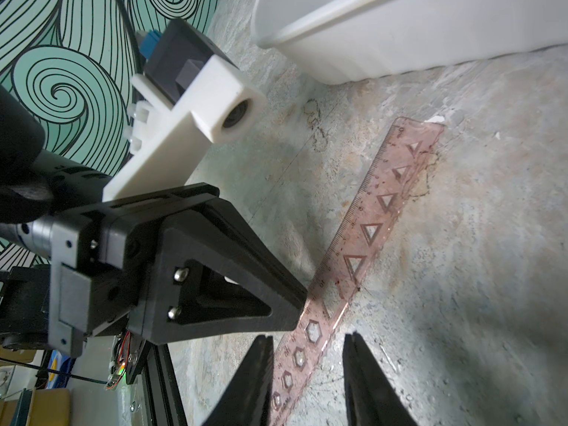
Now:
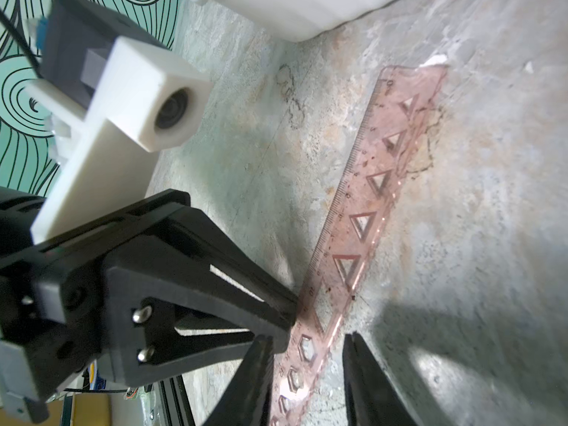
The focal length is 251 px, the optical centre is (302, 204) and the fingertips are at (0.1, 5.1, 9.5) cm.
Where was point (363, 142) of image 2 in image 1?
[377, 170]
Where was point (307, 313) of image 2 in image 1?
[316, 302]
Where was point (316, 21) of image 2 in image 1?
[348, 74]
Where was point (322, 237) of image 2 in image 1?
[335, 240]
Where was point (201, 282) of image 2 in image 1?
[236, 255]
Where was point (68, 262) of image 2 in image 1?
[134, 218]
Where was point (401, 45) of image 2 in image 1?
[412, 104]
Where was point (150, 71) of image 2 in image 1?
[232, 82]
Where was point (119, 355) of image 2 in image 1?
[153, 308]
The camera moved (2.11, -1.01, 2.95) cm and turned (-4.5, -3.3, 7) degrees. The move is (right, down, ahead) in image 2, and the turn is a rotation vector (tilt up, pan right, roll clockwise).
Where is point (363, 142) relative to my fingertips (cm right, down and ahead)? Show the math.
Same point in image 1: (377, 170)
Lens distortion: small
With the camera's turn undone = (377, 170) rotated by (4.5, 3.3, -7) degrees = (388, 139)
Disparity in x = 388 − 363 = 25 px
Pixels from centre = 388 − 302 = 86 px
Depth = (focal length × move right − pixels from centre × move ahead) / disparity = (251 × 2.11 − 86 × 2.95) / 25 = (529.61 − 253.7) / 25 = 275.91 / 25 = 11.0 cm
Right of the camera ≈ 2.7 cm
Down from the camera ≈ -2.5 cm
Offset = (right, down, depth) − fingertips = (2.7, -2.5, 11.0) − (0.1, 5.1, 9.5) = (2.6, -7.6, 1.5) cm
Between the fingers? no
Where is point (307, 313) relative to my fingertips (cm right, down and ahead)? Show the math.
Same point in image 1: (316, 302)
Lens distortion: small
With the camera's turn undone = (316, 302) rotated by (4.5, 3.3, -7) degrees = (340, 277)
Disparity in y = 277 − 313 = -36 px
Pixels from centre = 277 − 204 = 73 px
Depth = (focal length × move down − pixels from centre × move ahead) / disparity = (251 × (-1.01) − 73 × 2.95) / (-36) = (-253.51 − 215.35) / (-36) = -468.86 / (-36) = 13.0 cm
Right of the camera ≈ 0.3 cm
Down from the camera ≈ 5.3 cm
Offset = (right, down, depth) − fingertips = (0.3, 5.3, 13.0) − (0.1, 5.1, 9.5) = (0.2, 0.2, 3.5) cm
Between the fingers? no
